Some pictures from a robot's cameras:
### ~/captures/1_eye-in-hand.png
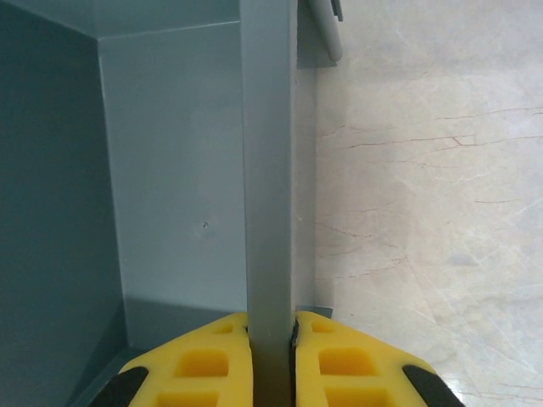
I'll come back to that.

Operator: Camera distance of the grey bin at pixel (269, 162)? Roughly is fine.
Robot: 7 centimeters
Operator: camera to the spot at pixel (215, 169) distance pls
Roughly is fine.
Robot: 19 centimeters
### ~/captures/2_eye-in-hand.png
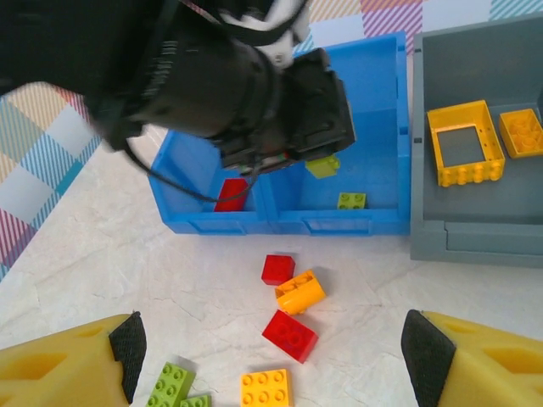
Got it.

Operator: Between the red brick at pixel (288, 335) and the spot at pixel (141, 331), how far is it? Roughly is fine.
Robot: 27 centimeters
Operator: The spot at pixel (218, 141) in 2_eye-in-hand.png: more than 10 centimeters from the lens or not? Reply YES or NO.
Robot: YES
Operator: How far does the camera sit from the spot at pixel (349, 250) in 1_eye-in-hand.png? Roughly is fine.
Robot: 18 centimeters
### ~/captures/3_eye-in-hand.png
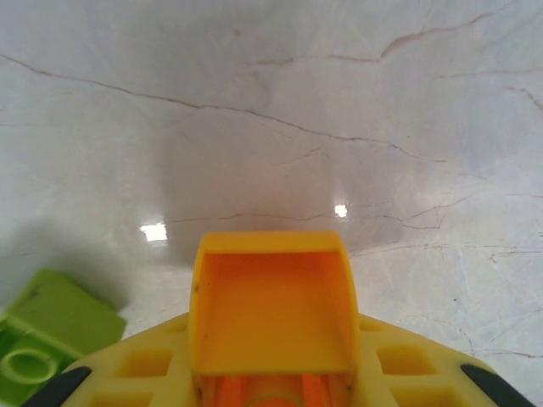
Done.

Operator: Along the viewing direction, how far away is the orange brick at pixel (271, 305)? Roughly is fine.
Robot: 7 centimeters
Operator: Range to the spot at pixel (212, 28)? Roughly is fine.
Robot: 8 centimeters
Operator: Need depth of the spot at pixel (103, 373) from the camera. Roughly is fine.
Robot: 6 centimeters
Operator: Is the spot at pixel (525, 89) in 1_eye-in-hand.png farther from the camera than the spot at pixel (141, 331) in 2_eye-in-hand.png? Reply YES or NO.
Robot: YES
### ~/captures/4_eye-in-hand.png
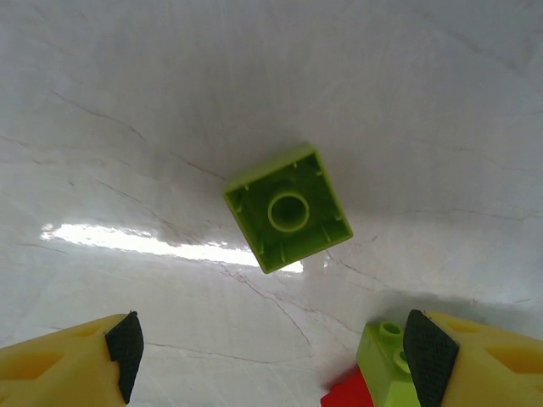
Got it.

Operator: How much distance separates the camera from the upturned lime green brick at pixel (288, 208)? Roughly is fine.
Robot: 11 centimeters
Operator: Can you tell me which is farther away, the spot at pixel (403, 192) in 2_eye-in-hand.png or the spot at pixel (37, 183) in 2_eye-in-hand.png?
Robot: The spot at pixel (37, 183) in 2_eye-in-hand.png
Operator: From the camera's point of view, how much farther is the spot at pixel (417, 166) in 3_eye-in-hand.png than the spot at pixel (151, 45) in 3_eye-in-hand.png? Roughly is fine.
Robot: 2 centimeters
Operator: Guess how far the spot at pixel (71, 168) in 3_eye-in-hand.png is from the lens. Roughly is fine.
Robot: 9 centimeters
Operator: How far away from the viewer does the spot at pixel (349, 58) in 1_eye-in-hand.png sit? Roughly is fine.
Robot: 16 centimeters
